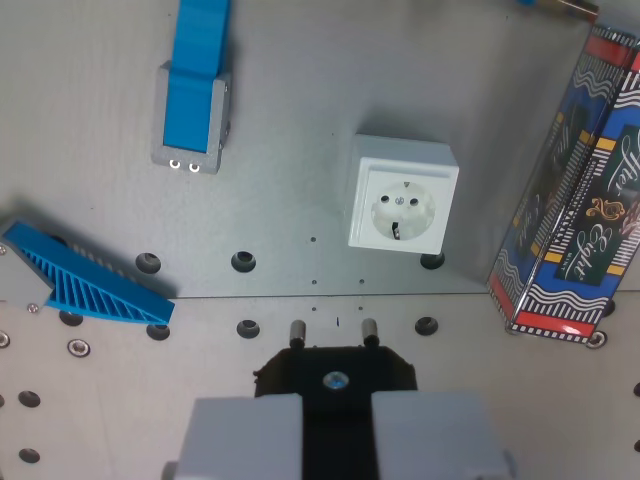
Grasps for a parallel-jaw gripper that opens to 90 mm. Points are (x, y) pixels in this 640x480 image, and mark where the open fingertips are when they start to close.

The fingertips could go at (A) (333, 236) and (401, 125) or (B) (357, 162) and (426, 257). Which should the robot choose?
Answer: A

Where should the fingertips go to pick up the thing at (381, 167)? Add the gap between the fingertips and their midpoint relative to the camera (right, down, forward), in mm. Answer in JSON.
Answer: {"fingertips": [[334, 185], [459, 197]], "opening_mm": 84, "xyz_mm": [48, -36, 401]}

